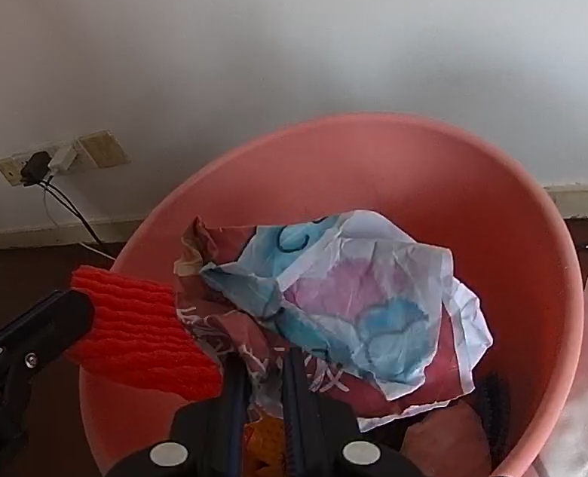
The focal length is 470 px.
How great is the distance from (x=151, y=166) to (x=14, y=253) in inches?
30.45

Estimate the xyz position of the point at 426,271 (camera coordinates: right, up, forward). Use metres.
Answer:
(0.041, -0.010, 0.140)

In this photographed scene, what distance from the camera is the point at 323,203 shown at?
0.959 ft

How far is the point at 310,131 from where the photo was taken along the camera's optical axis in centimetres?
25.8

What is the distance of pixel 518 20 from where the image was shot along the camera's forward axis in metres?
0.504

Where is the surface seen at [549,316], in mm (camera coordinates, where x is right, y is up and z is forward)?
(99, -30, 158)

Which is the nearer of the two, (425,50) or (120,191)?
(425,50)

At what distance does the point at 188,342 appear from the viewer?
0.182m

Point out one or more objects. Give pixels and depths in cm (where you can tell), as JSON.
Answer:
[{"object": "pink plastic basin", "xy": [524, 231], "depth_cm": 18.1}, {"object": "red foam net sleeve", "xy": [139, 329]}]

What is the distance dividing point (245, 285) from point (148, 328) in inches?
2.76

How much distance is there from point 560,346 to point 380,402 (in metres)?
0.065

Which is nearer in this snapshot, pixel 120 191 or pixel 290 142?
pixel 290 142

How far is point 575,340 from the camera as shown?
0.425 feet

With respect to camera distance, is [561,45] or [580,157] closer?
[561,45]

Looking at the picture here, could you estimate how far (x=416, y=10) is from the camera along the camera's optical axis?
1.764ft

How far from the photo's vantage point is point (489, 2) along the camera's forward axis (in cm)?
49.7

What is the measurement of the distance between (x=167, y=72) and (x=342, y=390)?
69.3cm

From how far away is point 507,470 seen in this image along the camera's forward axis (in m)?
0.114
